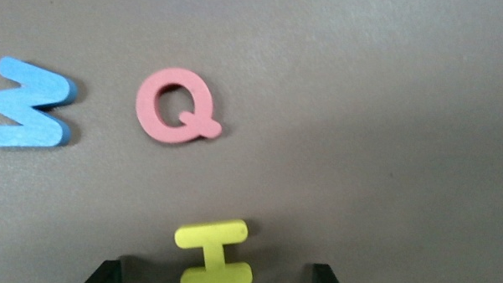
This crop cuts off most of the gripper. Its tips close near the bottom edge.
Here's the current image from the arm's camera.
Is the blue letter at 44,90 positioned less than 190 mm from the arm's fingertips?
yes
